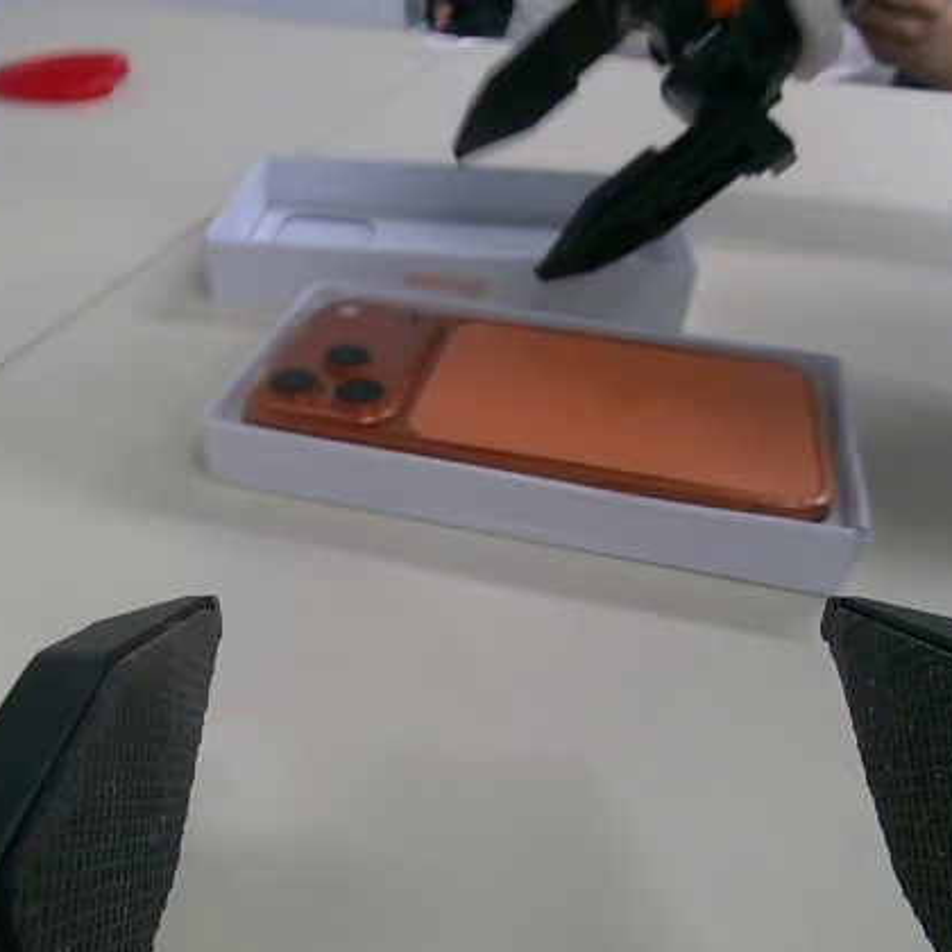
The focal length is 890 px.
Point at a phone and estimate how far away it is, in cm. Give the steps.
Pixel: (658, 420)
Edge pixels: (272, 361), (831, 445)
Apparent size = √((831 − 272)² + (445 − 361)²) = 565 px
Physical size ≈ 15.5 cm
Distance = focal length × physical size ÷ apparent size = 890 × 15.5 ÷ 565 = 24.4 cm
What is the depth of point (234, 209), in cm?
35.3
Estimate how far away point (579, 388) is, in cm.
25.3
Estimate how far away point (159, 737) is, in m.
0.083
